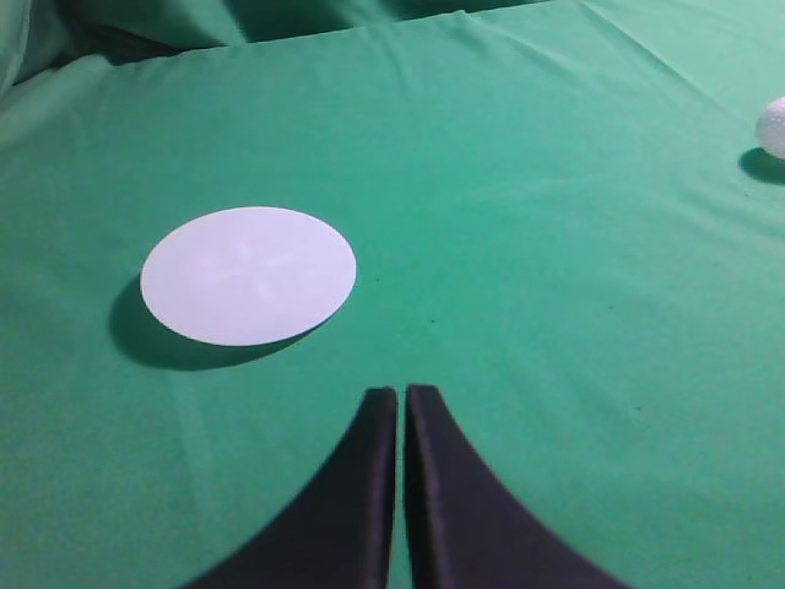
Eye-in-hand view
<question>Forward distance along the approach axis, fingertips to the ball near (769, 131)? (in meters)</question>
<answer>0.297 meters</answer>
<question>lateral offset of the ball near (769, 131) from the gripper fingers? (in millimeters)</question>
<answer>237 millimeters to the right</answer>
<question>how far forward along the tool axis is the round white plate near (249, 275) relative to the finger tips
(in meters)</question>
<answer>0.216 meters</answer>
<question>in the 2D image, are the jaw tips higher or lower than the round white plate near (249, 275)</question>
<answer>lower</answer>
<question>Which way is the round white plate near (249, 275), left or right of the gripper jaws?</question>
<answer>left</answer>
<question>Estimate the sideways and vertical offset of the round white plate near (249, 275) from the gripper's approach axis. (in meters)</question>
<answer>0.084 meters to the left, then 0.050 meters down</answer>
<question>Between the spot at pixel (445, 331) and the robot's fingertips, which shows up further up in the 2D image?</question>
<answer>the spot at pixel (445, 331)</answer>
